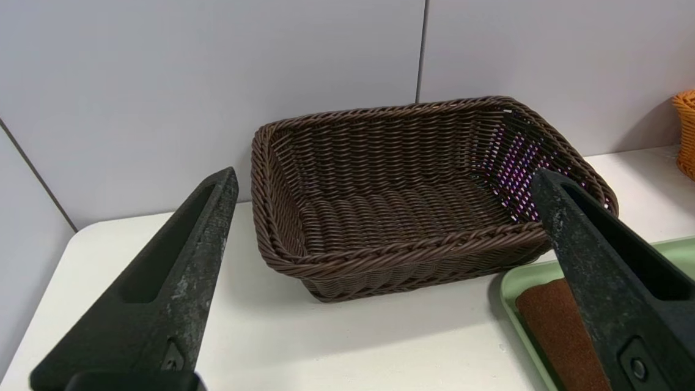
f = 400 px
- Let me know the depth of the brown basket seen at (413, 199).
- ~46.0 cm
- Any idea how far the brown basket seen at (413, 199) is from the towel seen at (563, 339)?
- ~21.3 cm
- I want the one farther from the camera, the point at (305, 292) or the towel seen at (563, 339).
- The point at (305, 292)
- Distance of the point at (556, 314) from the lens?
- ~30.3 cm
- Depth to the point at (427, 191), please.
- ~47.2 cm
